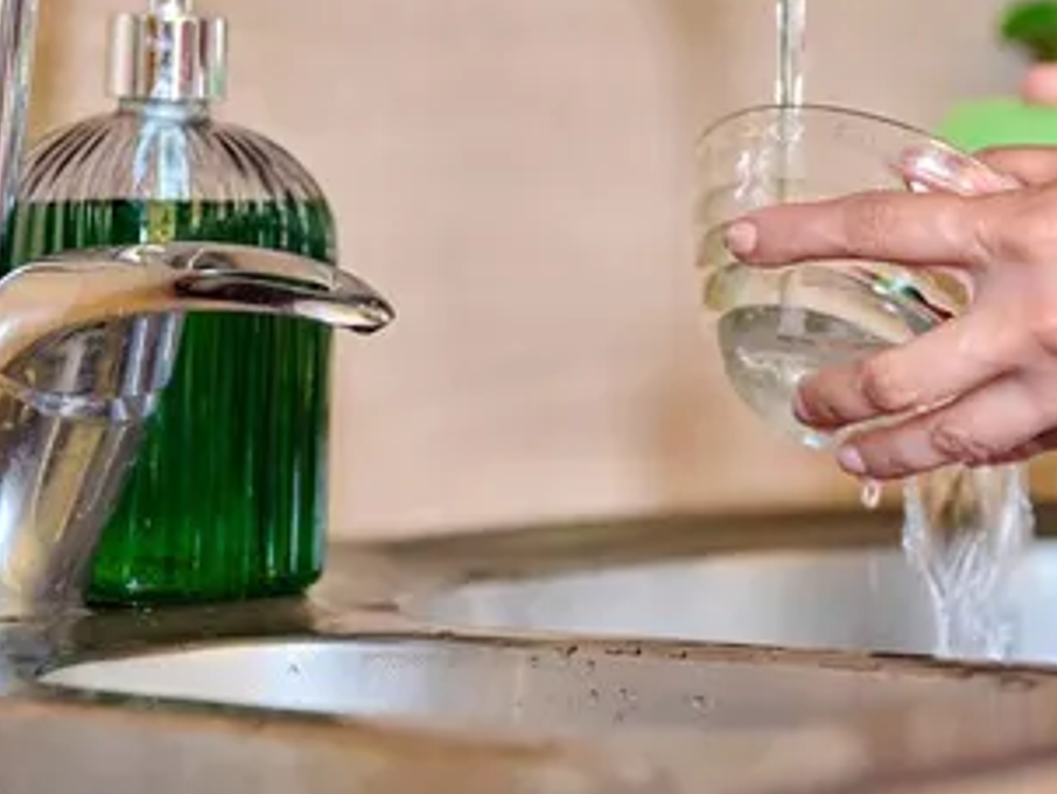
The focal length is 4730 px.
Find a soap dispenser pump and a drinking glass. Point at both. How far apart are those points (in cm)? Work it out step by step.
Soap dispenser pump: pixel (225, 369), depth ≈ 121.5 cm
Drinking glass: pixel (817, 292), depth ≈ 117.7 cm
Difference across the image ≈ 15.2 cm
Depth difference = 121.5 − 117.7 = 3.8 cm
Distance = √(difference across the image² + depth difference²) = √(15.2² + 3.8²) = 15.7 cm
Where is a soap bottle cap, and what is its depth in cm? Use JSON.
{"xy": [169, 12], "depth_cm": 120.1}
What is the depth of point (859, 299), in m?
1.173
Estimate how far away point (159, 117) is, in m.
1.203
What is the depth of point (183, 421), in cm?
121.1
